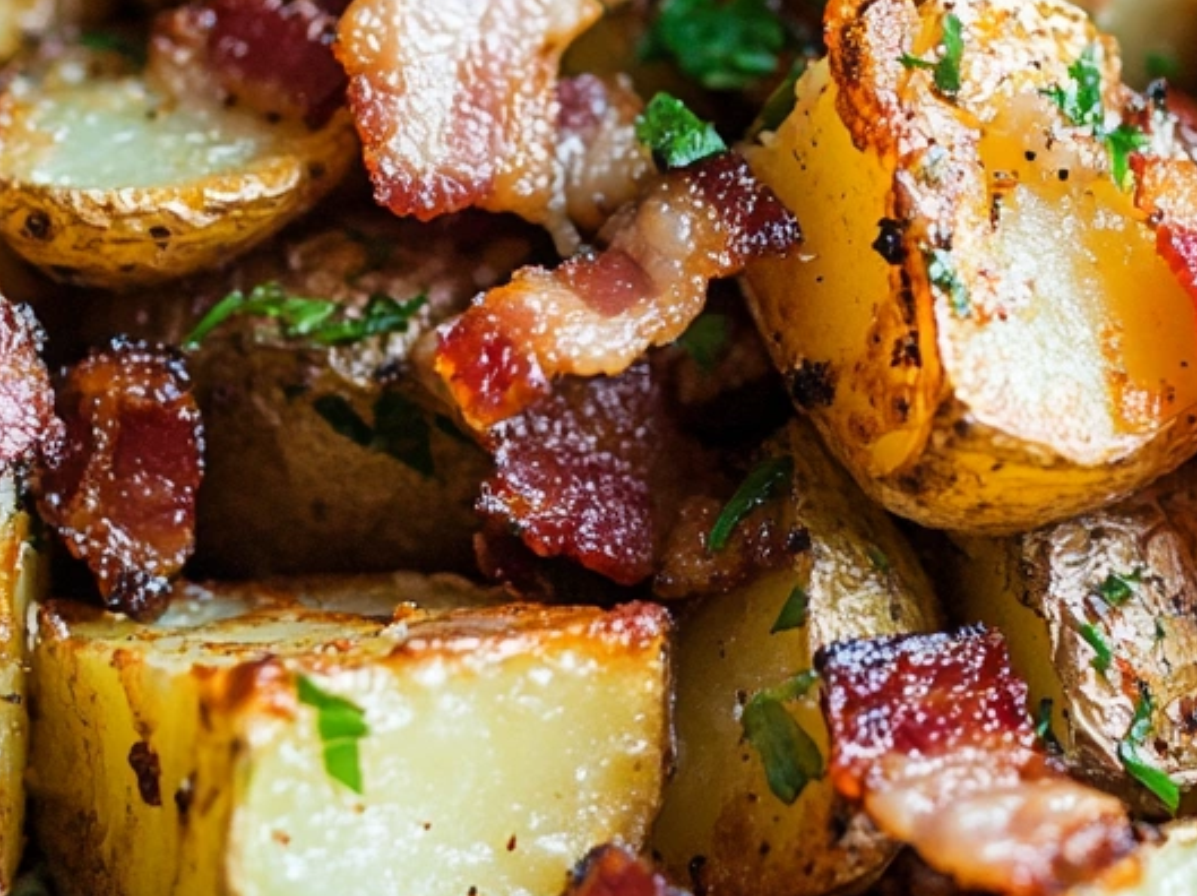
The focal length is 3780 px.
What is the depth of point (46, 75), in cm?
26.3
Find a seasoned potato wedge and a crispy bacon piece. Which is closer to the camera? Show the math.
Seasoned potato wedge: pixel (336, 786), depth: about 22.8 cm
Crispy bacon piece: pixel (476, 26), depth: about 25.3 cm
Depths: 22.8 < 25.3
Closer: seasoned potato wedge
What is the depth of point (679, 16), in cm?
26.3
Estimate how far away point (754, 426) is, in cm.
25.9
